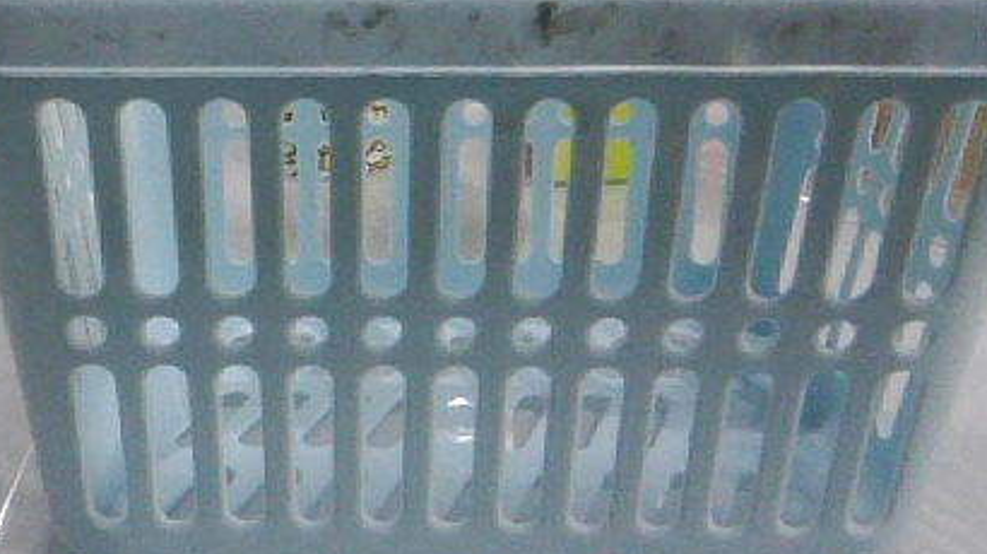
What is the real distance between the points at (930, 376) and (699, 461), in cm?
6.3
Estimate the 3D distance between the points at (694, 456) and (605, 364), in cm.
4.1
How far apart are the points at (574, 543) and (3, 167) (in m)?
0.184
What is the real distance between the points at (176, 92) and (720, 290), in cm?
14.2
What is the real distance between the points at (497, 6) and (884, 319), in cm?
13.5
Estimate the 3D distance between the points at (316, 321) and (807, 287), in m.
0.123
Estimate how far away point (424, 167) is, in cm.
28.1
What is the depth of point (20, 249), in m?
0.298
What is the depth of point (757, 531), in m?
0.330
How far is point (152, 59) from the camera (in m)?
0.250
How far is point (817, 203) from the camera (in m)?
0.284
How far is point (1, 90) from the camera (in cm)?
27.8
